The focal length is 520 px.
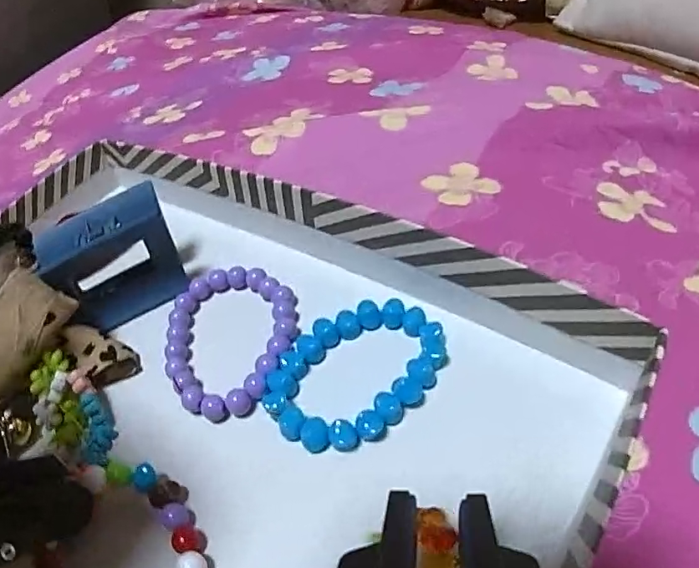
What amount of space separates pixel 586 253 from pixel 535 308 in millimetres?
77

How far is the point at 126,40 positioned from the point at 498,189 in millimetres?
615

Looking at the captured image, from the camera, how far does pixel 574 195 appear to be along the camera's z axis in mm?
262

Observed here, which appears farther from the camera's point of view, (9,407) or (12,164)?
(12,164)

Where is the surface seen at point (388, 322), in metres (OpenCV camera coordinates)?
(0.015, 0.015, 0.196)

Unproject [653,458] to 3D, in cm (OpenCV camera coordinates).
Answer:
(10.4, 5.8, 14.5)

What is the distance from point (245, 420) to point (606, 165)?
0.821ft

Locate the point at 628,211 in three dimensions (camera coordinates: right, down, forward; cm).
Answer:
(14.9, -4.5, 24.8)

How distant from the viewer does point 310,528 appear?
144 millimetres

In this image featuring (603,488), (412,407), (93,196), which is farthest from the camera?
(93,196)

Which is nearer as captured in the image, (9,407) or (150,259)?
(9,407)

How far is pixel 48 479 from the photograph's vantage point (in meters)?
0.139

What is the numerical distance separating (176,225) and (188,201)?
0.014 metres

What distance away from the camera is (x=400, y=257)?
200 millimetres

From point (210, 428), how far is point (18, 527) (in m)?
0.080

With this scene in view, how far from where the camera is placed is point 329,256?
0.740 feet

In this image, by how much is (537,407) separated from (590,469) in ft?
0.096

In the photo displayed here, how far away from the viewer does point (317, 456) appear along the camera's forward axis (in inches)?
6.37

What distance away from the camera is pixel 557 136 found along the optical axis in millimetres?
293

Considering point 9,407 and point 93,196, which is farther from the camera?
point 93,196

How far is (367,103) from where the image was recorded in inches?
14.60

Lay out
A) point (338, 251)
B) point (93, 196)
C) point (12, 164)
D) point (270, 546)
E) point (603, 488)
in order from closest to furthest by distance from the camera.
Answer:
point (603, 488) < point (270, 546) < point (338, 251) < point (93, 196) < point (12, 164)

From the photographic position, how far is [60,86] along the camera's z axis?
567mm
